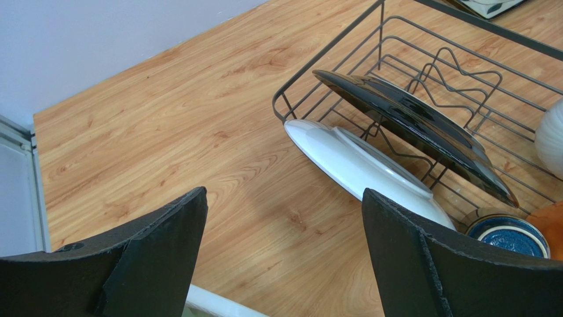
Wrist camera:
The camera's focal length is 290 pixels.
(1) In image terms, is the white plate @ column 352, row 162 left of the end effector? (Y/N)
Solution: N
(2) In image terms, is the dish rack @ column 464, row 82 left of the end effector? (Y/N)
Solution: N
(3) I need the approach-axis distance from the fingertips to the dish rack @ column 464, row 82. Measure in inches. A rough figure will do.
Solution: 11 inches
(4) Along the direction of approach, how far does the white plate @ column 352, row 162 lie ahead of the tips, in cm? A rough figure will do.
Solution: 6 centimetres
